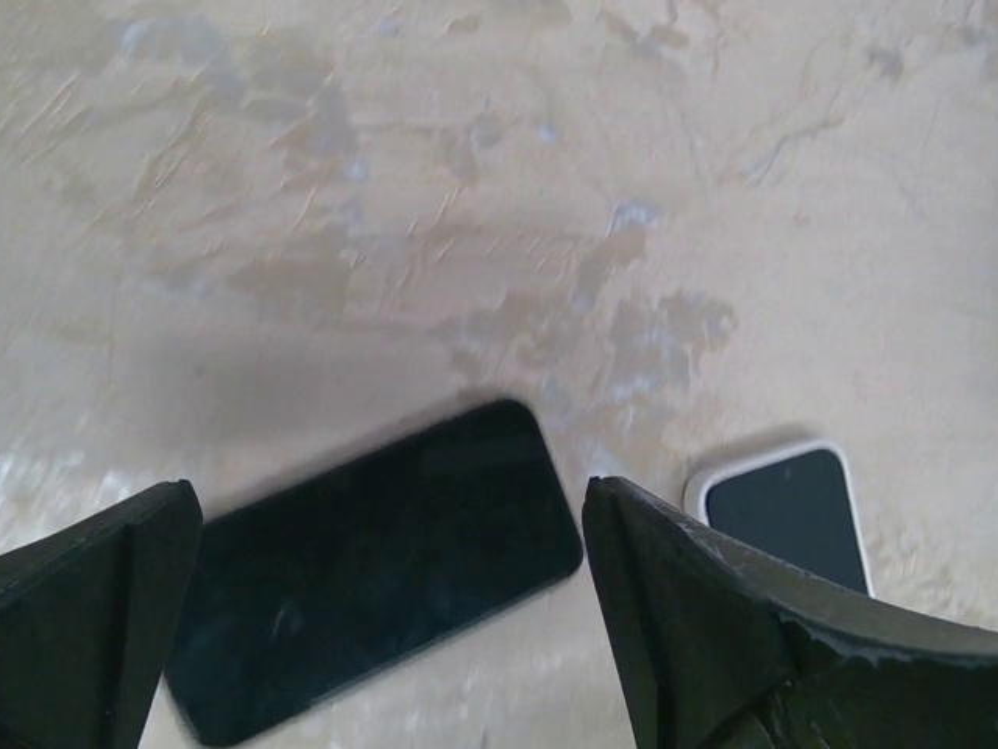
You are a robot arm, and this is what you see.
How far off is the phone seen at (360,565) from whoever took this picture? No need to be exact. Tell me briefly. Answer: Measured from the camera, the phone seen at (360,565) is 23 centimeters away.
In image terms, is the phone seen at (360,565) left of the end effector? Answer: yes
